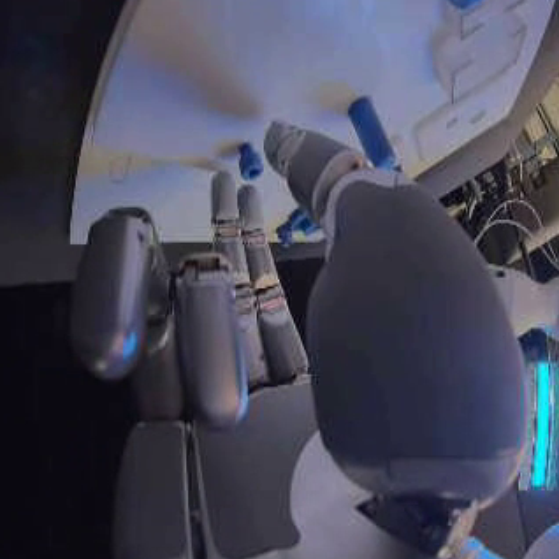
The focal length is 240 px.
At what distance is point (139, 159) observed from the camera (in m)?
0.110

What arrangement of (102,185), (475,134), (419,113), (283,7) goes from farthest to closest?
(475,134) → (419,113) → (102,185) → (283,7)

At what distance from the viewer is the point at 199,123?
0.106 meters

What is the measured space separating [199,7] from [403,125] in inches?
7.18

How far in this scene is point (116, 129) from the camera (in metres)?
0.087

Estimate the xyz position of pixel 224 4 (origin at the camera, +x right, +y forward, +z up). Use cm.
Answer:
(-2.4, 6.1, 7.8)

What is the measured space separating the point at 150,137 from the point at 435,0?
0.161 meters

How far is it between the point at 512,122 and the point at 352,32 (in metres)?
0.421

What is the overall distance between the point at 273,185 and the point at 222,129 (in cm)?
8.3

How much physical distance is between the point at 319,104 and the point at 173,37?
0.088 m

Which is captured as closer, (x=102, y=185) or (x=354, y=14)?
(x=354, y=14)

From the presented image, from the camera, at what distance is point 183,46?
2.69 inches

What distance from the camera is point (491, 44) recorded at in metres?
0.080

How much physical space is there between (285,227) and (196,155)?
170 mm

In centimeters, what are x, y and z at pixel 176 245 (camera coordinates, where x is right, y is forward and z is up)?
(-10.5, 22.9, 2.6)

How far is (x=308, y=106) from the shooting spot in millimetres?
121

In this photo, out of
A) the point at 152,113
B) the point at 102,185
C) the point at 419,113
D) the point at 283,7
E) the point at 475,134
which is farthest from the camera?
the point at 475,134

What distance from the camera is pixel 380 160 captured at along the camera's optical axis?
0.109 meters

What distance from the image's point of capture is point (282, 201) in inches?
9.05

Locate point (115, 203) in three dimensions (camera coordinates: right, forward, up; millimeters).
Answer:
(-109, 132, 36)

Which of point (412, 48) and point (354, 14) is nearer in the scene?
point (354, 14)

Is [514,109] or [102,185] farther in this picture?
[514,109]

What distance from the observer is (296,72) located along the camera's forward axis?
0.098 meters
